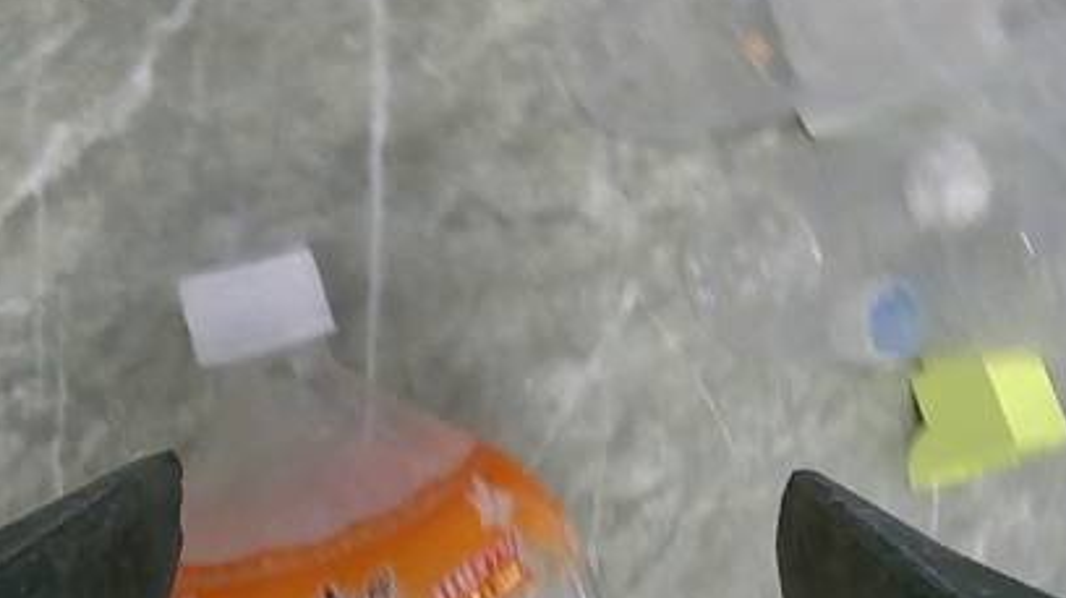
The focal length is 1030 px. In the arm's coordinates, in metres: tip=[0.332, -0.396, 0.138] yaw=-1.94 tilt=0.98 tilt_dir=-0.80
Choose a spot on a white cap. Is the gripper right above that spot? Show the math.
White cap: pixel (257, 306)
Where the gripper would land: (240, 423)
Offset right in the picture ≈ 0.003 m
Offset up in the picture ≈ 0.028 m
Picture right, in the arm's axes = (cos(yaw), sin(yaw)) = (cos(-1.94), sin(-1.94)) = (-0.361, -0.933)
Picture up, in the arm's axes = (-sin(yaw), cos(yaw)) = (0.933, -0.361)
Move = offset right × picture right + offset up × picture up = 0.003 × (-0.361, -0.933) + 0.028 × (0.933, -0.361) = (0.025, -0.013) m
Goal = tip + move = (0.332, -0.396) + (0.025, -0.013) = (0.357, -0.409) m
Length of the move = √(0.025² + (-0.013)²) = 0.028 m
Lined up (within 0.02 m)? 0.028 ≥ 0.02, so no
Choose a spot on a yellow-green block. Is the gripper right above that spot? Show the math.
Yellow-green block: pixel (988, 408)
Where the gripper would land: (240, 423)
Offset right in the picture ≈ 0.241 m
Offset up in the picture ≈ 0.000 m
Picture right, in the arm's axes = (cos(yaw), sin(yaw)) = (cos(-1.94), sin(-1.94)) = (-0.361, -0.933)
Picture up, in the arm's axes = (-sin(yaw), cos(yaw)) = (0.933, -0.361)
Move = offset right × picture right + offset up × picture up = 0.241 × (-0.361, -0.933) + 0.000 × (0.933, -0.361) = (-0.087, -0.225) m
Goal = tip + move = (0.332, -0.396) + (-0.087, -0.225) = (0.245, -0.621) m
Length of the move = √((-0.087)² + (-0.225)²) = 0.241 m
Lined up (within 0.02 m)? 0.241 ≥ 0.02, so no
